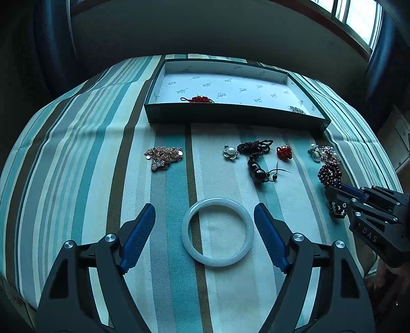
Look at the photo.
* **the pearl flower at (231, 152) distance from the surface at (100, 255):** 17.2 cm
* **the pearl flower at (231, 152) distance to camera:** 19.3 cm
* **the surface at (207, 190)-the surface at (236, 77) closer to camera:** the surface at (207, 190)
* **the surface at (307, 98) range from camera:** 28.3 cm
